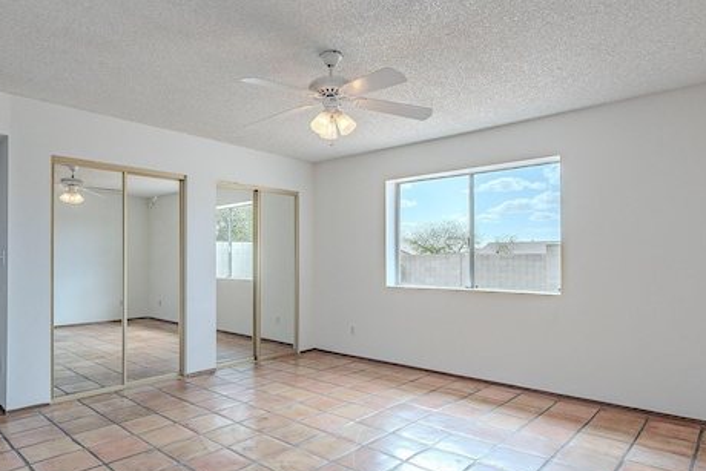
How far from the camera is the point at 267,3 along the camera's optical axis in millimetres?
2378

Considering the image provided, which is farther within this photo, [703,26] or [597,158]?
[597,158]

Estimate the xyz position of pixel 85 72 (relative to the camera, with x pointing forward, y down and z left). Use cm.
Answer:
(315, -116, 193)

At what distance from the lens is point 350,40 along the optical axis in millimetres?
2799

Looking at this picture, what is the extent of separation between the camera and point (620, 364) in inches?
156

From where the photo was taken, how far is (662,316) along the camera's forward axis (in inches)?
150

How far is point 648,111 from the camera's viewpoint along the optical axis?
3914 mm

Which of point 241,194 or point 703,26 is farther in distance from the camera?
point 241,194

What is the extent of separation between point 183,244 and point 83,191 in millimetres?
1078

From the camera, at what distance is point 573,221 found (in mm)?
4260

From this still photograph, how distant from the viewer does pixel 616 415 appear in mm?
3802

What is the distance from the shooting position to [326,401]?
4.00 m

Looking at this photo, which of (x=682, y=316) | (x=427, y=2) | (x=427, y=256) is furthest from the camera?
(x=427, y=256)

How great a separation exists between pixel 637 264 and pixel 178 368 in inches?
175

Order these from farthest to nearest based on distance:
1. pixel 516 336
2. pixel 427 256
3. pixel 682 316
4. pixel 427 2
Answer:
pixel 427 256 > pixel 516 336 > pixel 682 316 > pixel 427 2

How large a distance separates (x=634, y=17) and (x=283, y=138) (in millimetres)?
3274

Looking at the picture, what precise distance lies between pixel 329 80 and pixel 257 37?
50cm

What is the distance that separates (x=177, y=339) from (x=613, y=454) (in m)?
3.98

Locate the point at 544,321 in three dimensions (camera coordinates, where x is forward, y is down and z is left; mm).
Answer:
(4363, 815, -1777)

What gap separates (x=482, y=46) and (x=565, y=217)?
204cm

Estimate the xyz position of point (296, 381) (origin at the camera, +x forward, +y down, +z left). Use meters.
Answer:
(4.63, 1.53, 0.60)

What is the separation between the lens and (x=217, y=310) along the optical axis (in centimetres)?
519

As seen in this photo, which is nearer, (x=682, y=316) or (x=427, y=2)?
(x=427, y=2)
